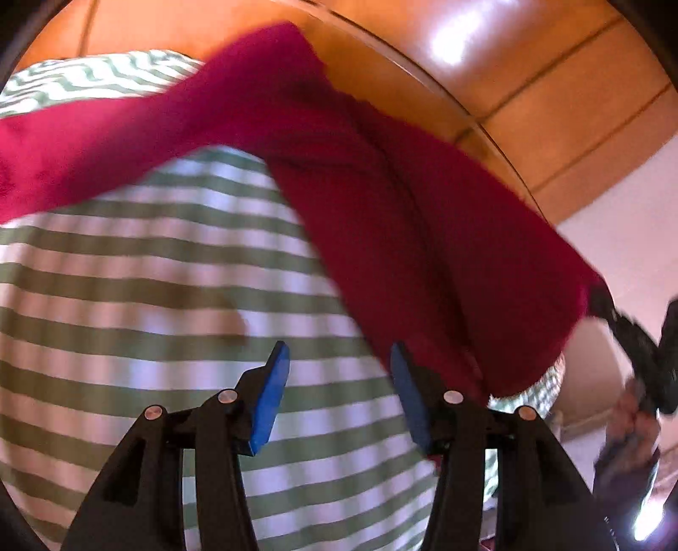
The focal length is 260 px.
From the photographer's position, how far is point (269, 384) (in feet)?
0.286

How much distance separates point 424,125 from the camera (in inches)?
15.58

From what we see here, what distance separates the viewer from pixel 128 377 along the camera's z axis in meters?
0.079

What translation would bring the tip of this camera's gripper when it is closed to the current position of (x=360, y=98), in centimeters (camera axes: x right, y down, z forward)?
(3.8, -33.8, 20.9)

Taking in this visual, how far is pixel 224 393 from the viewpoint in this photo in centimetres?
7.5

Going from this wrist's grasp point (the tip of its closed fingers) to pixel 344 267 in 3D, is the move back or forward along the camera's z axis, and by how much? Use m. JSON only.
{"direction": "forward", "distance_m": 0.046}

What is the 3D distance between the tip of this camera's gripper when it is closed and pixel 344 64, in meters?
0.394

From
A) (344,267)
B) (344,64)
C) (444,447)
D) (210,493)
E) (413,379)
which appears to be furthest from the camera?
(344,64)

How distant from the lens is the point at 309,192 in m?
0.185

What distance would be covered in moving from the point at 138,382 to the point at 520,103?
64.5 cm

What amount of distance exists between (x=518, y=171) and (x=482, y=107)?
0.814ft

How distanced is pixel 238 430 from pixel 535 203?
909 mm

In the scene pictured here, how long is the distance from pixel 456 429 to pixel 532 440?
0.084ft

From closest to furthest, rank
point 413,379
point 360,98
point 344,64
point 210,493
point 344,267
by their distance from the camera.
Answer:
point 210,493 < point 413,379 < point 344,267 < point 344,64 < point 360,98

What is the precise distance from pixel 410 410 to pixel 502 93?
54.3 centimetres

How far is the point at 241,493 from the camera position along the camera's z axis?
0.140 feet

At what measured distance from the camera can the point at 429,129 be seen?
1.331 ft

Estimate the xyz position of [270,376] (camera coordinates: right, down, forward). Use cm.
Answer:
(-2.4, 3.3, 8.9)

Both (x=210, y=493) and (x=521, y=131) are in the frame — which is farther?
(x=521, y=131)

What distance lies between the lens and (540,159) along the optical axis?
1.479 ft

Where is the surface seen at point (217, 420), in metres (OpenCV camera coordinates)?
(-0.035, 0.039, 0.063)

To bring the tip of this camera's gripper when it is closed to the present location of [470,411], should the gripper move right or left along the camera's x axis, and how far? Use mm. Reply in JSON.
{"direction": "right", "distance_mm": 41}

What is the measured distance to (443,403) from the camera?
2.80 inches

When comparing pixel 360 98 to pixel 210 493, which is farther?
pixel 360 98

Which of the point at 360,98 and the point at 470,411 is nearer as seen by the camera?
the point at 470,411

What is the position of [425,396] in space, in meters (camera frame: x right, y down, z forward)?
(0.029, 0.036, 0.077)
